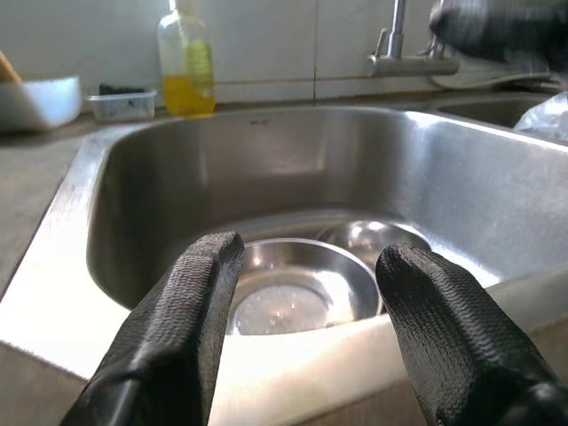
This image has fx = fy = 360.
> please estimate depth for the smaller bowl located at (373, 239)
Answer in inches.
20.0 in or so.
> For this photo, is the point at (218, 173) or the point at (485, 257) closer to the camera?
the point at (485, 257)
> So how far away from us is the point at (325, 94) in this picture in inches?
Depth: 25.6 in.
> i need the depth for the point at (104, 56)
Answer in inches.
It's roughly 19.9 in from the lens.
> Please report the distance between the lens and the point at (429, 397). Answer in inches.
I'd estimate 2.9 in.
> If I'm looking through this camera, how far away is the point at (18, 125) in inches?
16.1 in from the camera.
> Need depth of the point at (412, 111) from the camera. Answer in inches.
I'd say 21.9 in.
